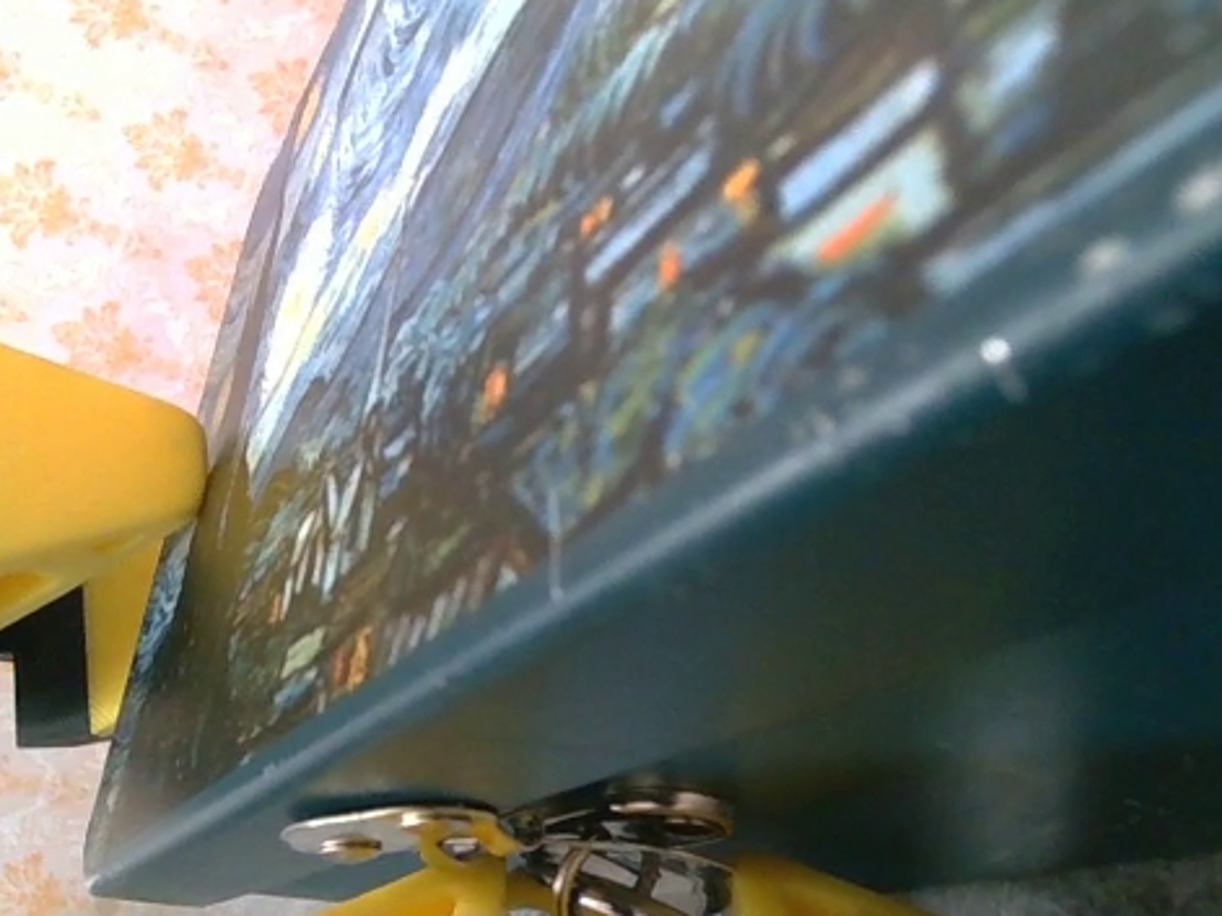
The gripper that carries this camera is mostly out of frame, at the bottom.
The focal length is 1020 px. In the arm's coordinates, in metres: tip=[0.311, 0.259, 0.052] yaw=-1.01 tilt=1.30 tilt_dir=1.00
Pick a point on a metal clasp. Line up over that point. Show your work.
Metal clasp: pixel (390, 829)
Spot straight below the gripper: (624, 902)
Gap right in the image ≈ 0.003 m
Gap up in the image ≈ 0.001 m
Image right, in the arm's axes = (cos(yaw), sin(yaw)) = (cos(-1.01), sin(-1.01)) = (0.532, -0.847)
Image up, in the arm's axes = (-sin(yaw), cos(yaw)) = (0.847, 0.532)
Move = gap right · image right + gap up · image up = 0.003 · (0.532, -0.847) + 0.001 · (0.847, 0.532) = (0.002, -0.002) m
Goal = tip + move = (0.311, 0.259) + (0.002, -0.002) = (0.313, 0.257) m
Distance to move = √(0.002² + (-0.002)²) = 0.003 m
Lined up to begin with (within 0.02 m)? 0.003 < 0.02, so yes
